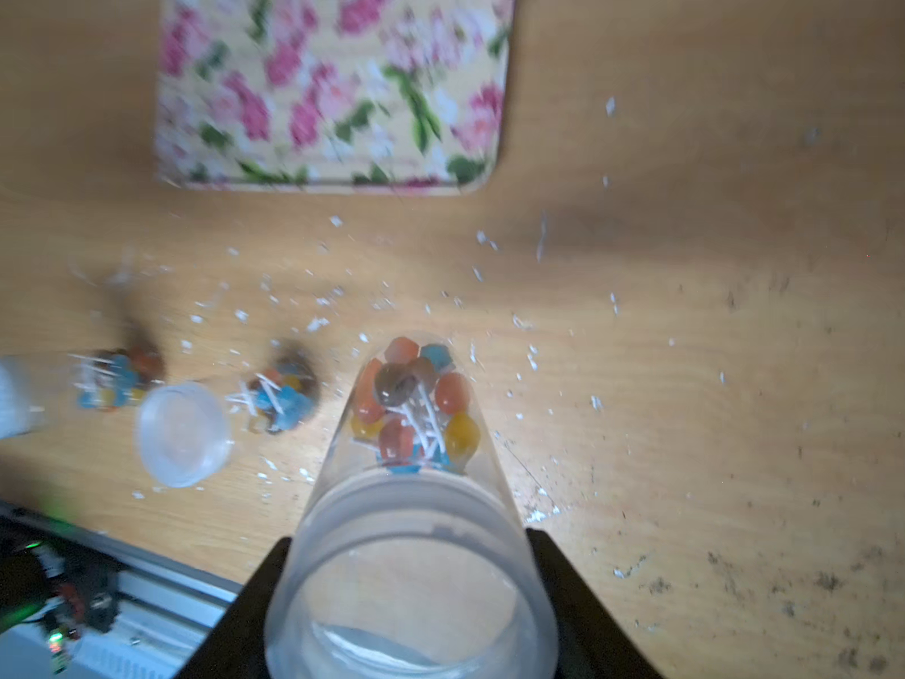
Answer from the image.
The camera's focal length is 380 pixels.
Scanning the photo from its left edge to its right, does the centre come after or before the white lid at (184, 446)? after
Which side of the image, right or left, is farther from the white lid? right
